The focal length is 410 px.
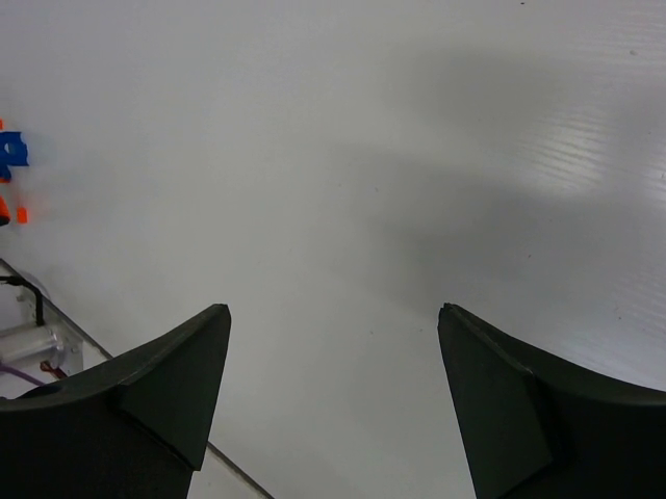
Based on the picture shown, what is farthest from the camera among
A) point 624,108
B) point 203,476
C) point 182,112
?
point 203,476

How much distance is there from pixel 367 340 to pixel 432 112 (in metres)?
0.170

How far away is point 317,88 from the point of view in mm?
296

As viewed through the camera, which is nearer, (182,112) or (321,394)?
(321,394)

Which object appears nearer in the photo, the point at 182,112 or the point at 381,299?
the point at 381,299

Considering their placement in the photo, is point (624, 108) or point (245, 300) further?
point (245, 300)

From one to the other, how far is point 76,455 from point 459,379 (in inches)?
3.96

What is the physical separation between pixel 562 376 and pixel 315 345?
0.279 metres

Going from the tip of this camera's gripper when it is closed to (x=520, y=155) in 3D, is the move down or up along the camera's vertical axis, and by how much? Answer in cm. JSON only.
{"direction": "up", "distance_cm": 7.8}

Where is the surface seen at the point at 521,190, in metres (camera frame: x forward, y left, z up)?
(0.234, -0.104, 0.037)

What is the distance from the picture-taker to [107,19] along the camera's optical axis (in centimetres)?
41.6

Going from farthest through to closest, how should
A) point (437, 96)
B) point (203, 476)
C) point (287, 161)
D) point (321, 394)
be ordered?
point (203, 476)
point (321, 394)
point (287, 161)
point (437, 96)

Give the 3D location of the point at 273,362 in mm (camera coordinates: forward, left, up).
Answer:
(379, 62, -100)

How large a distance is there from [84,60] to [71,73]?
35 millimetres

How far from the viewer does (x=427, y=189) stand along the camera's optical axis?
10.46 inches

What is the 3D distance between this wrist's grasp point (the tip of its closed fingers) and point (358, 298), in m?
0.165

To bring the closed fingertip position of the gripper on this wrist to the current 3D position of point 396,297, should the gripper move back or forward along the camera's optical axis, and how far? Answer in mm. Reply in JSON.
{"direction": "forward", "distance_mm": 145}

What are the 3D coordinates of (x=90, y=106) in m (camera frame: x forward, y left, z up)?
(0.467, 0.289, 0.171)

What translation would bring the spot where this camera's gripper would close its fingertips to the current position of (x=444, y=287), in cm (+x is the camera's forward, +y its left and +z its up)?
(12.3, -7.2, 0.0)

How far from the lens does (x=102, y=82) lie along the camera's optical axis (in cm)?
44.3

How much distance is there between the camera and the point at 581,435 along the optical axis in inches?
2.49

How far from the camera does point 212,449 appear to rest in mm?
467

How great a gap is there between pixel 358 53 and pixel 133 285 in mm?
381

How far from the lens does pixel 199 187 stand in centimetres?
38.9

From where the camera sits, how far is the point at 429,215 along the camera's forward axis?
268 millimetres

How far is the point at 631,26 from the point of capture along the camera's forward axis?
19.4 centimetres

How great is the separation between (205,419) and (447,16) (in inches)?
9.63
